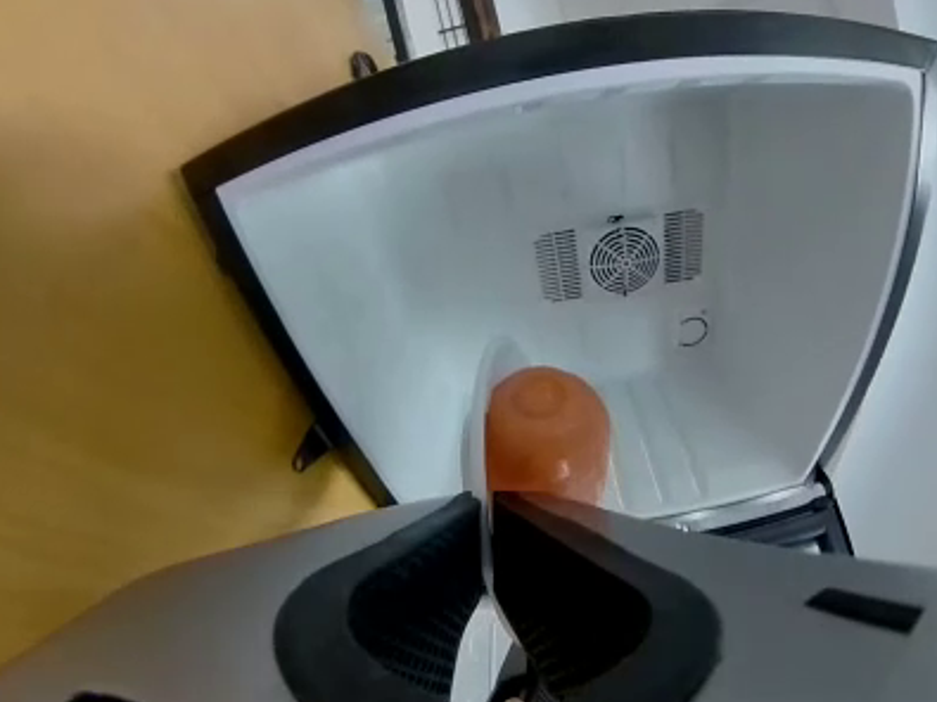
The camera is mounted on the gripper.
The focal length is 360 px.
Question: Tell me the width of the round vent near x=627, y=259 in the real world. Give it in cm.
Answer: approx. 8.2 centimetres

